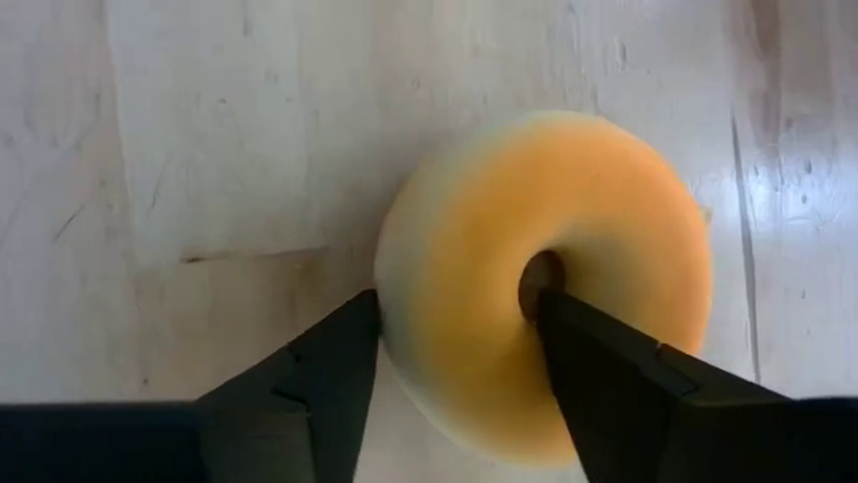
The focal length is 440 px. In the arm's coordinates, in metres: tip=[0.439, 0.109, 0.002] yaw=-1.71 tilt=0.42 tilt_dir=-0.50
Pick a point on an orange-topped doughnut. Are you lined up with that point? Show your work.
Orange-topped doughnut: at (550, 269)
Going straight down, the gripper lands at: (469, 314)
Gap right in the image ≈ 0.021 m
Gap up in the image ≈ 0.011 m
Image right, in the arm's axes = (cos(yaw), sin(yaw)) = (cos(-1.71), sin(-1.71)) = (-0.139, -0.990)
Image up, in the arm's axes = (-sin(yaw), cos(yaw)) = (0.990, -0.139)
Move = gap right × image right + gap up × image up = 0.021 × (-0.139, -0.990) + 0.011 × (0.990, -0.139) = (0.008, -0.022) m
Goal = tip + move = (0.439, 0.109) + (0.008, -0.022) = (0.447, 0.087) m
Distance to move = √(0.008² + (-0.022)²) = 0.023 m
Lined up (within 0.02 m)? 0.023 ≥ 0.02, so no
